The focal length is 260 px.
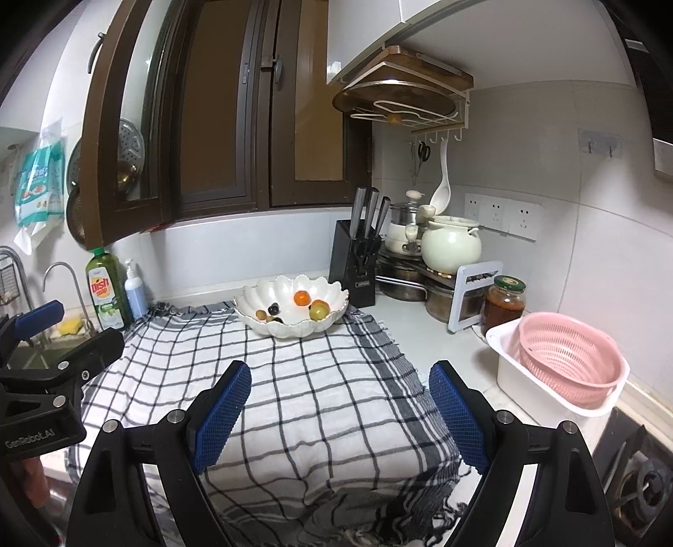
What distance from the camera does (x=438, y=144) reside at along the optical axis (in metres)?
0.610

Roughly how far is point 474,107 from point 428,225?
41.7 centimetres

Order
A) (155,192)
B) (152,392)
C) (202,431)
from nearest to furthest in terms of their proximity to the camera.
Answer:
1. (202,431)
2. (152,392)
3. (155,192)

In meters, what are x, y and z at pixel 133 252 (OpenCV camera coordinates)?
(-0.609, -0.110, 0.575)

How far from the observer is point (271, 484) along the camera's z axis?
26.2 centimetres

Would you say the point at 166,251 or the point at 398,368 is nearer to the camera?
the point at 398,368

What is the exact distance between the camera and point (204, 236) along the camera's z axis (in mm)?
658

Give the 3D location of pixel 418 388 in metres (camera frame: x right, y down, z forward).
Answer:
(0.135, 0.172, 0.415)

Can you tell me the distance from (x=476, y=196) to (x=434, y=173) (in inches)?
5.40

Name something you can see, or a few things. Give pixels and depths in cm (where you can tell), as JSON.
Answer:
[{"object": "pink strainer", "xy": [568, 358]}, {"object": "white tub", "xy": [517, 370], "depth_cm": 32.8}, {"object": "knife block", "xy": [352, 269], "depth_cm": 68.1}, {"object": "sauce jar", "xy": [504, 304], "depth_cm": 49.6}]

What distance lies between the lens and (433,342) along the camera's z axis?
1.828 ft

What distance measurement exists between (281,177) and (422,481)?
0.823 meters

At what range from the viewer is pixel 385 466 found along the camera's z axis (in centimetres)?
27.6

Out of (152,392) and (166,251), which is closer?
(152,392)

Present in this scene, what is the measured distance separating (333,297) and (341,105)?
0.533 meters

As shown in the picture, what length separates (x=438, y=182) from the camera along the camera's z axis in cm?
65.7

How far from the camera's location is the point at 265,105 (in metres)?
0.634

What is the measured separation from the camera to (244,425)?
0.336 meters
